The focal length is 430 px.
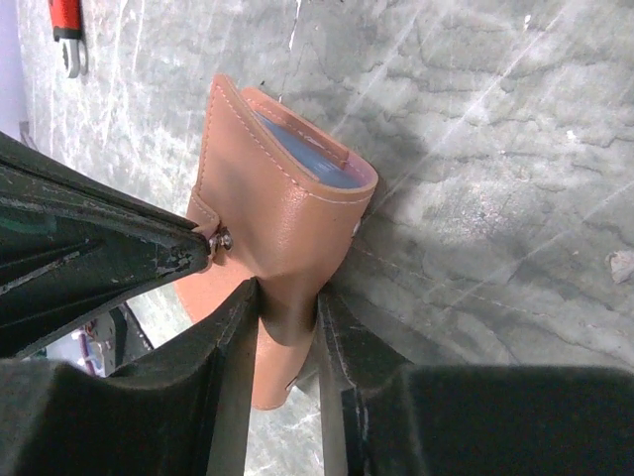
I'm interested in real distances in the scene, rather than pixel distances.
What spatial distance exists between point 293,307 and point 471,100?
78 mm

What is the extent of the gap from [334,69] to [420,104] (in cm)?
3.4

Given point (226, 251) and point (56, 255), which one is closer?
point (56, 255)

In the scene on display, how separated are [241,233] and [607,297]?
0.102 m

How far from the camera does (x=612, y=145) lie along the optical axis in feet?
0.275

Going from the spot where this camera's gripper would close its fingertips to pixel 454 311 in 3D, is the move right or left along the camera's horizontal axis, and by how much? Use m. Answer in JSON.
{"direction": "right", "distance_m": 0.047}

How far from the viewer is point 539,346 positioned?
0.102m

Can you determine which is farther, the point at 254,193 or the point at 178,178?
the point at 178,178

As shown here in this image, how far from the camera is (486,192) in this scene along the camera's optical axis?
104mm

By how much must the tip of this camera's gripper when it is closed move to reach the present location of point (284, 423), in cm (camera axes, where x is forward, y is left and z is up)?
(4.6, 0.5, -6.7)

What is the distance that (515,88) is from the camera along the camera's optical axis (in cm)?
9.5

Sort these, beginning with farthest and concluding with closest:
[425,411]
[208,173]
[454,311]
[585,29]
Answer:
[208,173] > [454,311] > [585,29] > [425,411]

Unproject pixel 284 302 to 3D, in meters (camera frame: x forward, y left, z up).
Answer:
(0.137, 0.010, -0.021)

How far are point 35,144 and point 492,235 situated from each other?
1.987 ft

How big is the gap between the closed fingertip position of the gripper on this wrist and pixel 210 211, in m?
0.041

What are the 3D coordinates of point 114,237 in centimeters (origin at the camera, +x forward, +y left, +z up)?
(12.9, 6.2, 0.0)

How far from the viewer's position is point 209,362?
0.078 meters

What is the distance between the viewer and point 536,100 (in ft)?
0.303

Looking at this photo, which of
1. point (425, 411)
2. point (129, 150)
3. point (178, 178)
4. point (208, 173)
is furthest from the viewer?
point (129, 150)

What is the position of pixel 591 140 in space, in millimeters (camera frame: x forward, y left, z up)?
(86, -55, 19)

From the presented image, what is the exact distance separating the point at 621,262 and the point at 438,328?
0.161 ft

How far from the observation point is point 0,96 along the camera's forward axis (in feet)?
1.726

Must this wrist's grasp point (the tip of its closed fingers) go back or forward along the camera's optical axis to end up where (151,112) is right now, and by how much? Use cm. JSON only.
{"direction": "forward", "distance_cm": 9.5}

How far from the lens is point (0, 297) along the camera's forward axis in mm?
121

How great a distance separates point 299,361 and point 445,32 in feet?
0.379

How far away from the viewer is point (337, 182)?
11.4cm

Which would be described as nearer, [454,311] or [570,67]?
[570,67]
